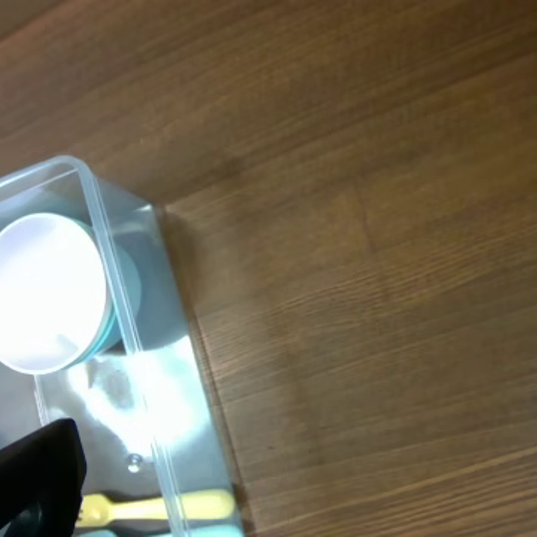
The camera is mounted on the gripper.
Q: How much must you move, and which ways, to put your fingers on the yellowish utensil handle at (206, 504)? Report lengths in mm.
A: left 85, down 221, forward 165
